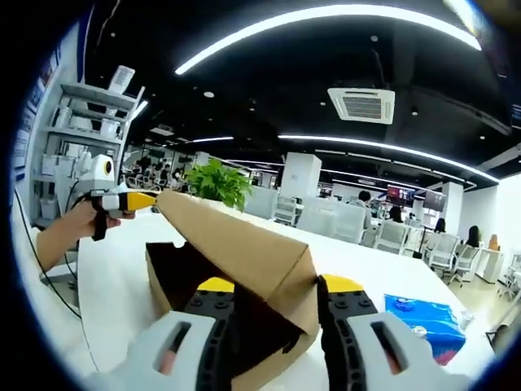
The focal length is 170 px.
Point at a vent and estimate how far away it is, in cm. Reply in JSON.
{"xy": [364, 105], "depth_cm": 199.9}
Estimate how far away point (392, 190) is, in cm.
283.4
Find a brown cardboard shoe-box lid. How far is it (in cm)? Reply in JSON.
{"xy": [270, 268], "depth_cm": 8.5}
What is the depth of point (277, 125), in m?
3.874
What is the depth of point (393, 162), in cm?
405.1
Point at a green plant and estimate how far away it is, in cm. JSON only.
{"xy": [216, 182], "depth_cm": 77.7}
